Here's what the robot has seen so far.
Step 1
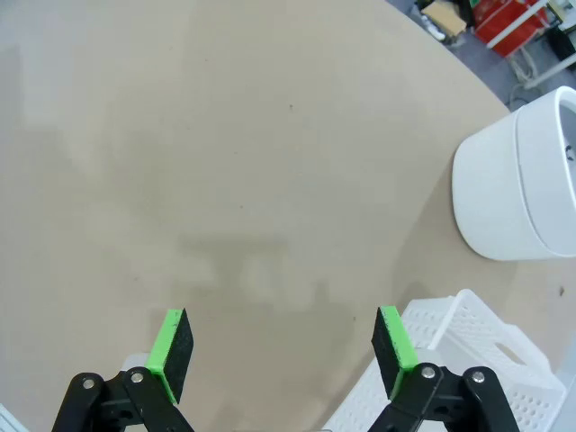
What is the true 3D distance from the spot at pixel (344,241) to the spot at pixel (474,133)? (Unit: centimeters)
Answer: 20.0 centimetres
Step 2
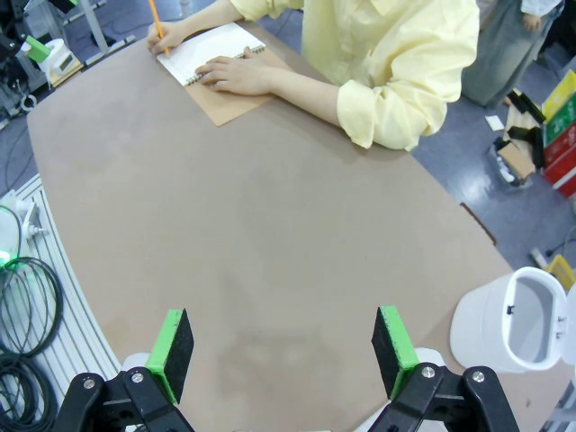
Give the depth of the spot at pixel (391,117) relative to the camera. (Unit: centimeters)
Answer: 50.7 centimetres
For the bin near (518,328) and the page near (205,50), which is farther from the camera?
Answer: the page
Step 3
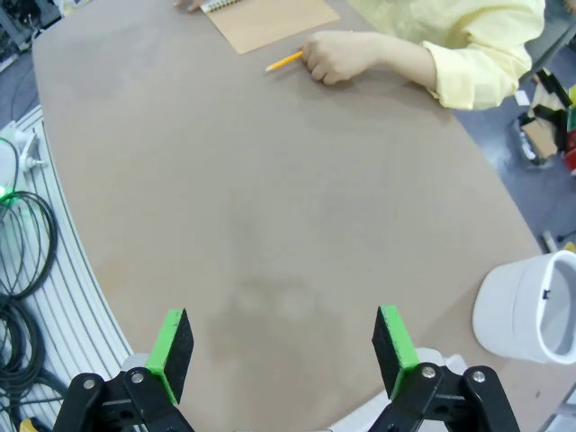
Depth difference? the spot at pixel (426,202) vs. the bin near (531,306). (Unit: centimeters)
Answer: 15.3 centimetres
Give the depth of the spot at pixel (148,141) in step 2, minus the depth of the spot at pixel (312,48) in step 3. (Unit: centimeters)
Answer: 12.5 centimetres
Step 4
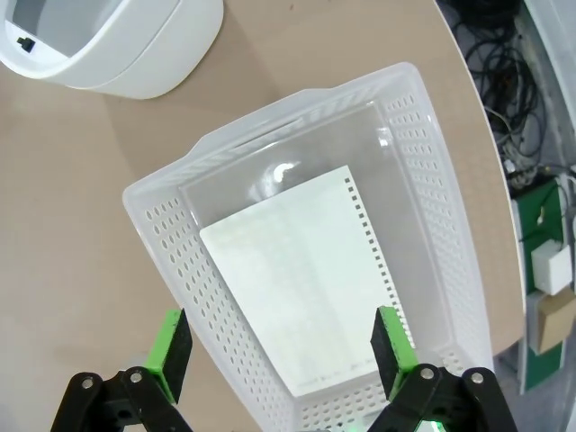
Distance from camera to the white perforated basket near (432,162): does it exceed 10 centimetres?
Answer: yes
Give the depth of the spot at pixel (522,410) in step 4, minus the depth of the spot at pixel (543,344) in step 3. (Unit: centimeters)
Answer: 111.1 centimetres
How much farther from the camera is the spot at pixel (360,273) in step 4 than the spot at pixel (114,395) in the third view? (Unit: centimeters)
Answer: 20.6 centimetres
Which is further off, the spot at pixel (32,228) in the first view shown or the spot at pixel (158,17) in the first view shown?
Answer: the spot at pixel (158,17) in the first view shown
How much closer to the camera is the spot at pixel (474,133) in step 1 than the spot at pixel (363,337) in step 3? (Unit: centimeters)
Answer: 7.9 centimetres
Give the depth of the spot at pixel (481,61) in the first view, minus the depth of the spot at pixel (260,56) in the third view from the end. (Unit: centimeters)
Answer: 88.8 centimetres
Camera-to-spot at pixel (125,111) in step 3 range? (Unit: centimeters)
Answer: 44.2 centimetres
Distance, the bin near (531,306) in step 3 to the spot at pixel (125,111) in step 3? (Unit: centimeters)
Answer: 60.5 centimetres
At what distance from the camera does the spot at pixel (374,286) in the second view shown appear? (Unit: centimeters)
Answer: 46.6 centimetres
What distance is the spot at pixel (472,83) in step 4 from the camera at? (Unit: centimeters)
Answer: 24.5 centimetres
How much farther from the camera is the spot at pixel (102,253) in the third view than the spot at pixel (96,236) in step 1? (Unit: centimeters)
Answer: 16.6 centimetres
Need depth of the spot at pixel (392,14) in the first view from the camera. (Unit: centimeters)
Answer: 31.1 centimetres
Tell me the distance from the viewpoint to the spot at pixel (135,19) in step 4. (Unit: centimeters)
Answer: 13.2 centimetres
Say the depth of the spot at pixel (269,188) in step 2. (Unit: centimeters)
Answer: 51.9 centimetres
